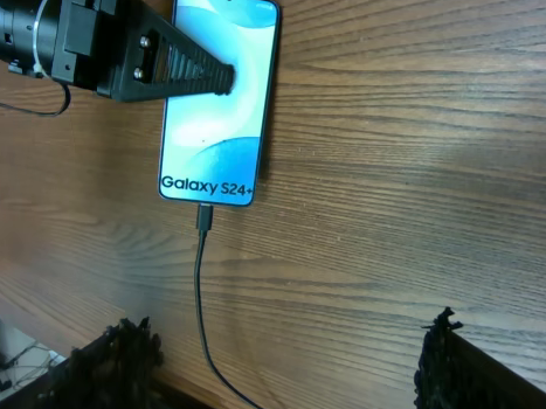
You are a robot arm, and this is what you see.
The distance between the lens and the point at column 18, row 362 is 289.5 centimeters.
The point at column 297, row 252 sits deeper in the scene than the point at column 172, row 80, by 5.7 centimeters.
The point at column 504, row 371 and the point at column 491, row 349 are 22.4 centimeters apart.
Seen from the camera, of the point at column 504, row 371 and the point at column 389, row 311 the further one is the point at column 389, row 311.
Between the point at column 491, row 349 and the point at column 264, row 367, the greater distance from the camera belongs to the point at column 264, row 367.
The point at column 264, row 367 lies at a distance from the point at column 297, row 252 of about 13.5 centimeters.
